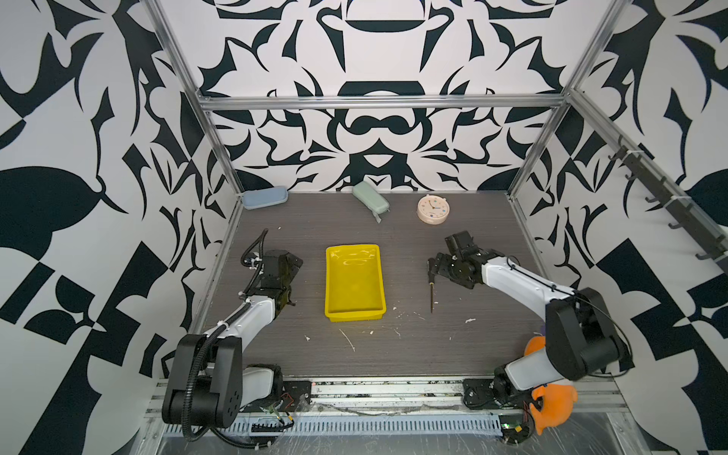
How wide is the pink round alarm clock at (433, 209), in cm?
13.7
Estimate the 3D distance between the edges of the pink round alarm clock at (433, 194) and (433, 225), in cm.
13.9
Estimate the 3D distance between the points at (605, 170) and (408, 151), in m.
0.613
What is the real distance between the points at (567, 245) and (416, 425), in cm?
72.8
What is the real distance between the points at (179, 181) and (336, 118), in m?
0.544
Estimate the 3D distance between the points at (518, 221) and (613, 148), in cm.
48.1
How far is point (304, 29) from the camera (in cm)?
80.5
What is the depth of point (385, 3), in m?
0.761
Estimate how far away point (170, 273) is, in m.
0.846
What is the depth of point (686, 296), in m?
0.599
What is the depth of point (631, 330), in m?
0.714
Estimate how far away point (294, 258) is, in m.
0.846
